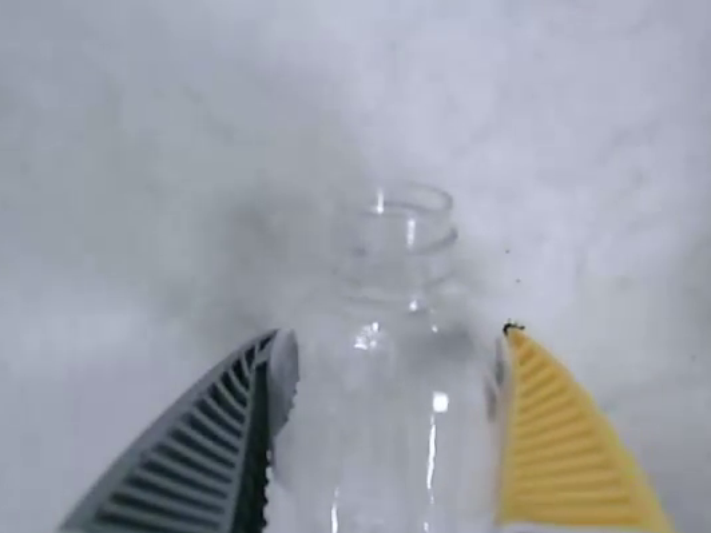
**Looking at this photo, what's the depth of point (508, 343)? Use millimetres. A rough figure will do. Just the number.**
134

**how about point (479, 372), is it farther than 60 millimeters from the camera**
Yes

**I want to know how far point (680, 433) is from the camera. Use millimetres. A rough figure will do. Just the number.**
142

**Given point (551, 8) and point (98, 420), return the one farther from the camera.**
point (98, 420)

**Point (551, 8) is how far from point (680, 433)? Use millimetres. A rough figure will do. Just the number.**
100

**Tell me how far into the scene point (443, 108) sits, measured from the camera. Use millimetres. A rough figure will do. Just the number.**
121

